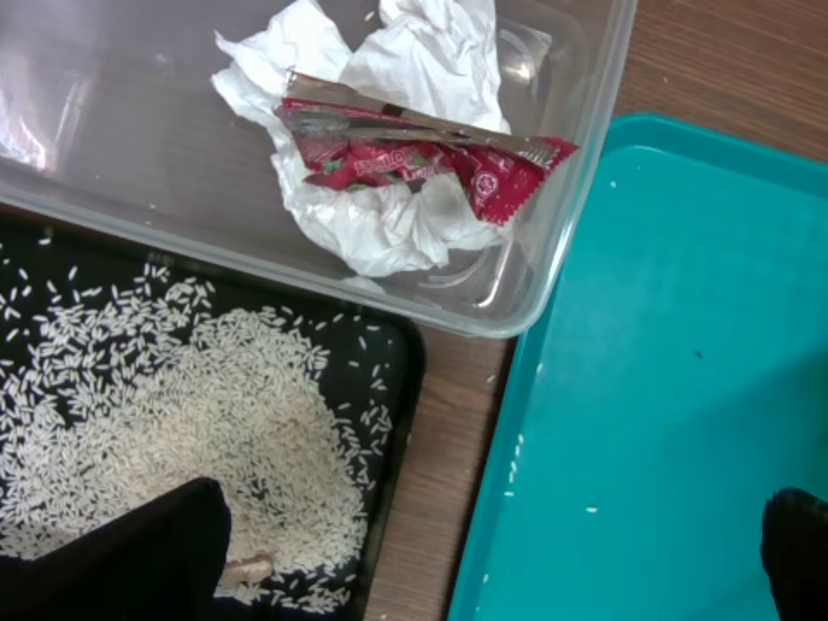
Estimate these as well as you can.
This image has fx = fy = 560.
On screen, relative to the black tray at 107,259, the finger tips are lower.
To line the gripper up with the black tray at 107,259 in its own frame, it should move 20.7 cm left and 3.2 cm down.
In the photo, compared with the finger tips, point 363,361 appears higher.
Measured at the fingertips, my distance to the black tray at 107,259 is 29.3 cm.
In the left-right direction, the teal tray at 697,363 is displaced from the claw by 11.8 cm right.
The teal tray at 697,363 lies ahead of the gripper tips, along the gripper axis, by 21.3 cm.
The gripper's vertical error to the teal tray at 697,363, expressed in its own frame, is 10.0 cm down.
